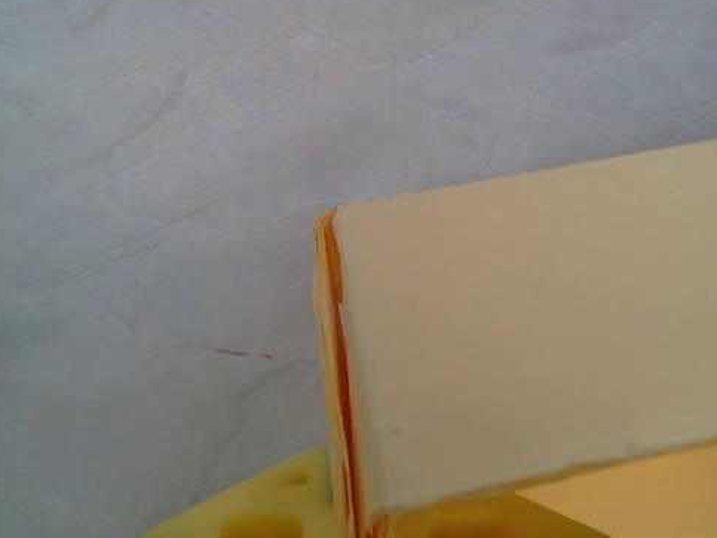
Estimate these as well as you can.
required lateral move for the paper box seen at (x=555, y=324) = Right
